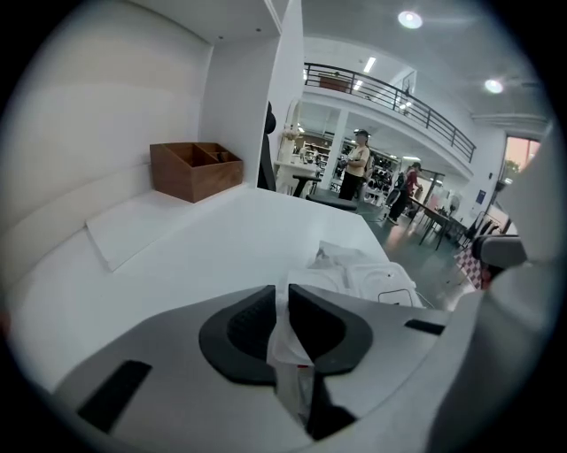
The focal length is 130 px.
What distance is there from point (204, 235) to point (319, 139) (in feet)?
15.162

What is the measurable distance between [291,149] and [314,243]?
140.9 cm

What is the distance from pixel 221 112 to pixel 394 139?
16.688 feet

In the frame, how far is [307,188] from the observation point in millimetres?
1403

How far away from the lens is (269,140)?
3.391 feet

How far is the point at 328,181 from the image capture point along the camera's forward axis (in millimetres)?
3621

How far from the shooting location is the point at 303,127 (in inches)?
145.72

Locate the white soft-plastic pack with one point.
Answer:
(376,280)

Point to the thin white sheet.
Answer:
(287, 344)

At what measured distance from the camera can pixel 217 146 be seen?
0.363 m

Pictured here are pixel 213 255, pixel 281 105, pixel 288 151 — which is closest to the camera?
pixel 213 255

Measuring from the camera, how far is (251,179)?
0.415 m

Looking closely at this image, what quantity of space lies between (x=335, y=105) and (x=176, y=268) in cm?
439.4

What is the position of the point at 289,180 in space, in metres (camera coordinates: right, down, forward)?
(0.081, -0.459, 1.439)

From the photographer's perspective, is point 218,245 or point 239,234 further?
point 239,234

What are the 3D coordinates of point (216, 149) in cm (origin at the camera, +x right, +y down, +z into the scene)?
(-20.5, -23.1, 36.5)

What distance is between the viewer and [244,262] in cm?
16.6

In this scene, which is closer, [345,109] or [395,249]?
[395,249]

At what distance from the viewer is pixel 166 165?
8.52 inches
